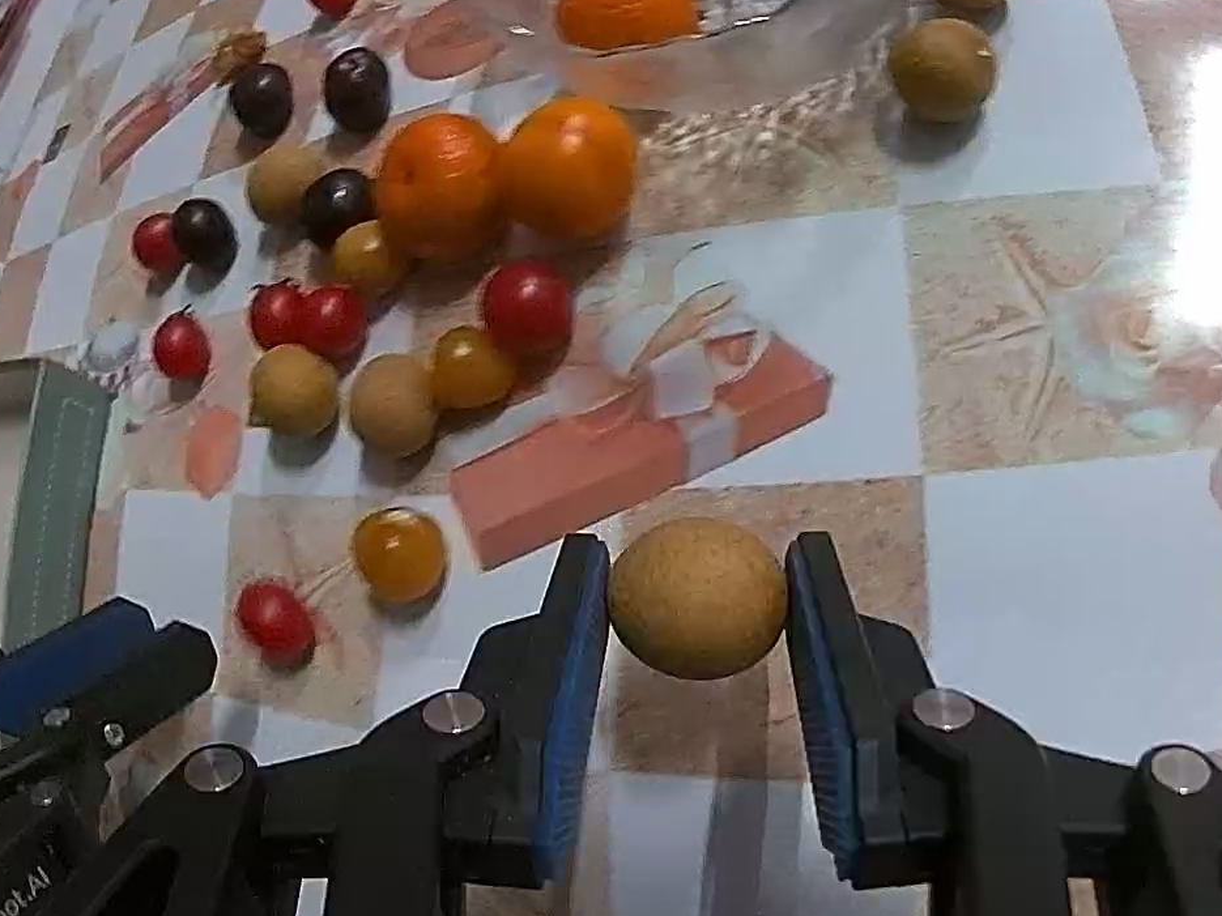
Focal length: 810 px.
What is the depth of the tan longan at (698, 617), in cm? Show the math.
Physical size ≈ 2.4 cm
Edges: (698, 516), (698, 681)
Size in the image = 681 − 516 = 165 px
Depth = focal length × physical size ÷ size in the image = 810 × 2.4 ÷ 165 = 11.8 cm
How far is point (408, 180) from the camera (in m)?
0.191
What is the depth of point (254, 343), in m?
0.235
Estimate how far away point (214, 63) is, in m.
0.288
